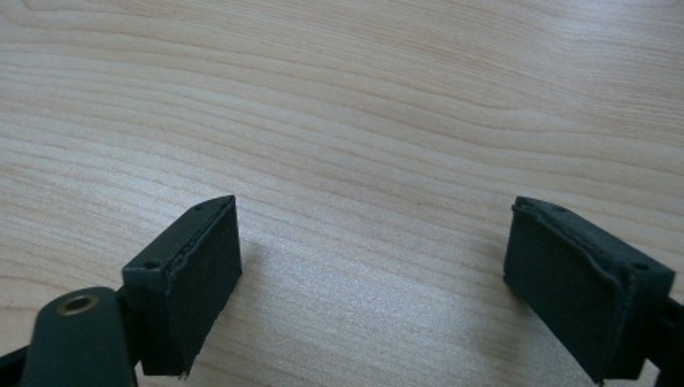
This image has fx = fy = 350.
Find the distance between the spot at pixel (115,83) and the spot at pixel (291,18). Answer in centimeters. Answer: 7.8
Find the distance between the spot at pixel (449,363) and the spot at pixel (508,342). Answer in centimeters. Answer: 1.8
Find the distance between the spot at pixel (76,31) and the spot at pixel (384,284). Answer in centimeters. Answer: 17.1
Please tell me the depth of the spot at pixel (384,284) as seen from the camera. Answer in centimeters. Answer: 10.2
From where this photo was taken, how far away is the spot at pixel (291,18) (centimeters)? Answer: 15.7
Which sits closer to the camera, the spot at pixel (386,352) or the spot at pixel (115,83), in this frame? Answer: spot at pixel (386,352)
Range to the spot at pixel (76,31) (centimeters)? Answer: 15.4
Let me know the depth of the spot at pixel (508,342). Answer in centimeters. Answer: 9.5
